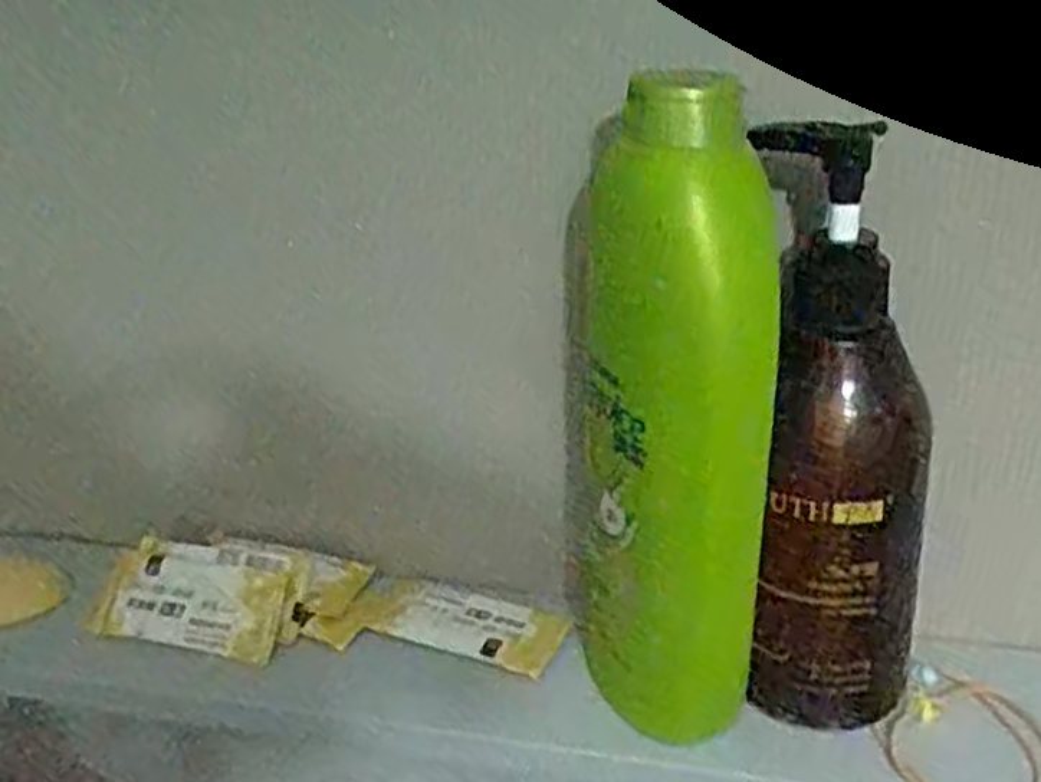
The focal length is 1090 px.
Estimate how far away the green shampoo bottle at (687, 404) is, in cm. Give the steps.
Edge pixels: (674, 67), (674, 745)
Physical size ~ 20.2 cm
Apparent size = 745 - 67 = 678 px
Depth = focal length * physical size / apparent size = 1090 * 20.2 / 678 = 32.5 cm
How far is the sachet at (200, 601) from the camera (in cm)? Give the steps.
Edge pixels: (106, 581), (285, 615)
Physical size ~ 6.9 cm
Apparent size = sqrt((285 - 106)**2 + (615 - 581)**2) = 182 px
Depth = focal length * physical size / apparent size = 1090 * 6.9 / 182 = 41.3 cm
